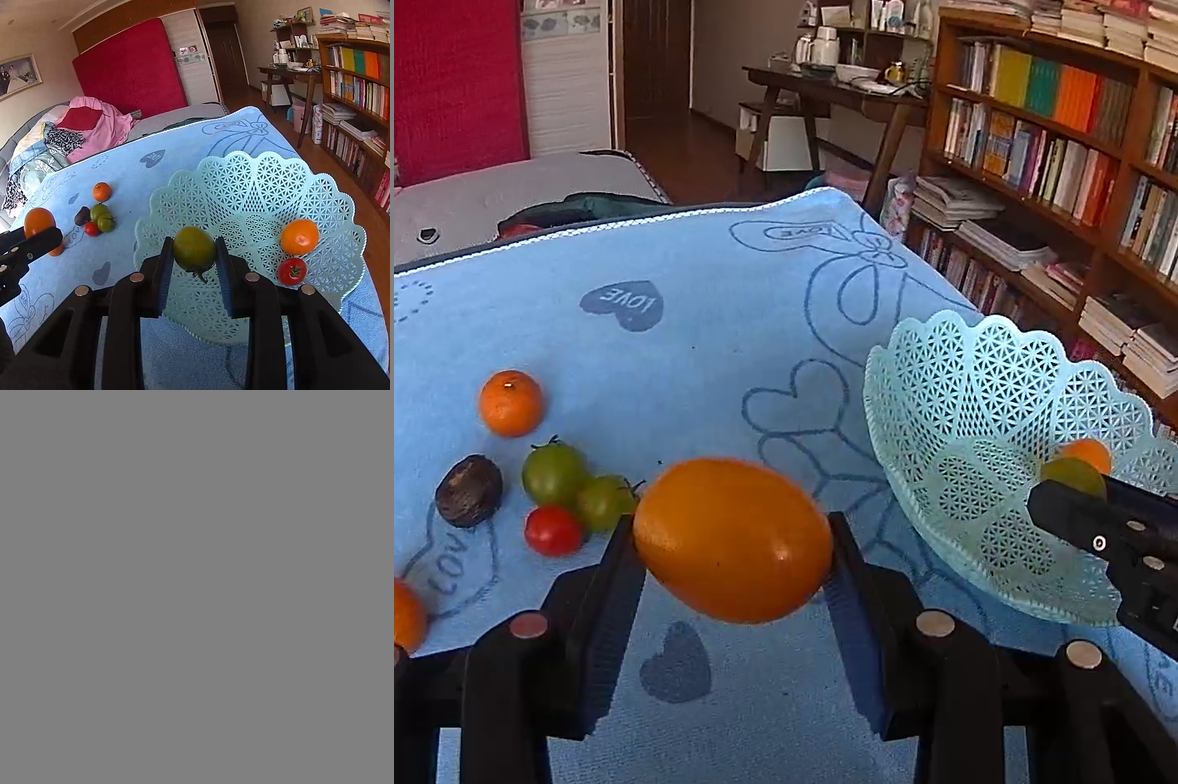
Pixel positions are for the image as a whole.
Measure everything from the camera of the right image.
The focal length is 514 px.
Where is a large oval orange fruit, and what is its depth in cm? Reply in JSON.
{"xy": [732, 539], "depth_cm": 10.0}
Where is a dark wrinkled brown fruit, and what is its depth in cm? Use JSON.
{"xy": [469, 490], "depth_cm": 23.0}
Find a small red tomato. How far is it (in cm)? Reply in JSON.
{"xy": [553, 529], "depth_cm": 22.2}
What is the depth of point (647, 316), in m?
0.380
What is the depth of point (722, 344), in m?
0.357
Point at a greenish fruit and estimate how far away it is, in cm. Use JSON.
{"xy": [1075, 474], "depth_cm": 16.3}
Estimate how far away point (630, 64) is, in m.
4.355
